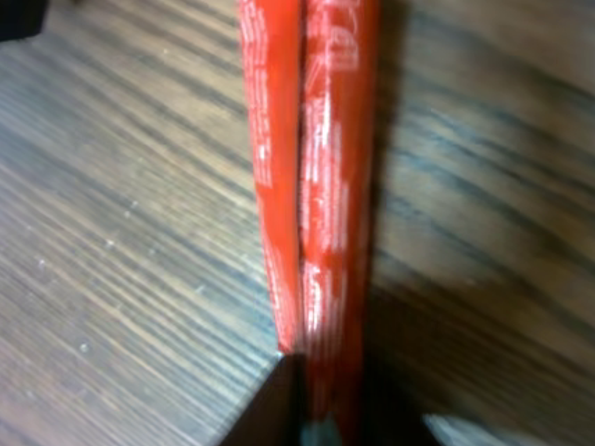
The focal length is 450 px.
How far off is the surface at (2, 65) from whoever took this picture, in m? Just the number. 0.119
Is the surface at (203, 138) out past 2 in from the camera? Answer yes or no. Yes.
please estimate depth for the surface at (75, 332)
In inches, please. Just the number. 5.4
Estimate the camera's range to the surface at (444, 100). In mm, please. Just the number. 75
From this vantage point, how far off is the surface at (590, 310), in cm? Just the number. 7.4
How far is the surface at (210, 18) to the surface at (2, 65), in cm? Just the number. 6.4
